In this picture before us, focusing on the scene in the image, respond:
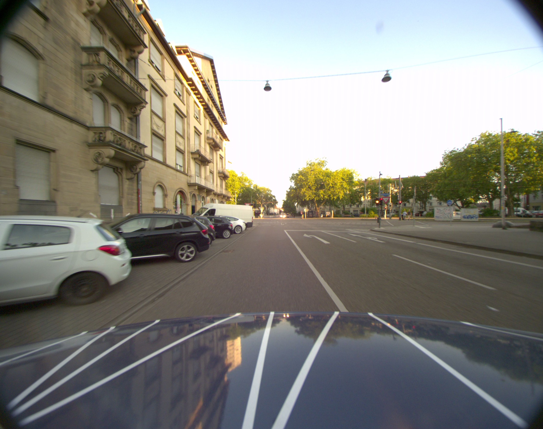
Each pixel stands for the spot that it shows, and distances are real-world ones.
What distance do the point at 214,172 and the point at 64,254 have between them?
27.2 m

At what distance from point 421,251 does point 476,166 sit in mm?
56374

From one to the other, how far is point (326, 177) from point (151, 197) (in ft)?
168

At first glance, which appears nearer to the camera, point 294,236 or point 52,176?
point 52,176

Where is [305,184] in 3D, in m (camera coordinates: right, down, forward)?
(10.53, -10.04, 60.04)

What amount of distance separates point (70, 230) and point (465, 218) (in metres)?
38.6

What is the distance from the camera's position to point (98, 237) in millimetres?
3630

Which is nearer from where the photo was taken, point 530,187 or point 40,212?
point 40,212

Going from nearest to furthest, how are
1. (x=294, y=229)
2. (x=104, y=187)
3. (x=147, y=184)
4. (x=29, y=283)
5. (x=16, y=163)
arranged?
(x=29, y=283)
(x=16, y=163)
(x=104, y=187)
(x=147, y=184)
(x=294, y=229)

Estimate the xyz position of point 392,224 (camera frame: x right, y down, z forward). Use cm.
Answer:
(1591, 105, 2524)

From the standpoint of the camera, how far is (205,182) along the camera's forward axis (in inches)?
978

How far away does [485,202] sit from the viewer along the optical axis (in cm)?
6461

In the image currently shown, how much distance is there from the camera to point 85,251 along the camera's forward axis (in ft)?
10.7

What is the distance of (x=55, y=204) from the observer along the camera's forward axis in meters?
7.86

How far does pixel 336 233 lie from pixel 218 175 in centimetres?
2248

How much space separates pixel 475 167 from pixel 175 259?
64.8m

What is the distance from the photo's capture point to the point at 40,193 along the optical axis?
7.55 meters

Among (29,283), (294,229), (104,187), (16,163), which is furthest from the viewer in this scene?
(294,229)

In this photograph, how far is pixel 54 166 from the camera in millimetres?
7825

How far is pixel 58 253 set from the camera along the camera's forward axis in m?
3.23

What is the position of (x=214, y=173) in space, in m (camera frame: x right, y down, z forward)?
(-8.76, -6.50, 28.82)

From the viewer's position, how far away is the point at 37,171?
7445 mm
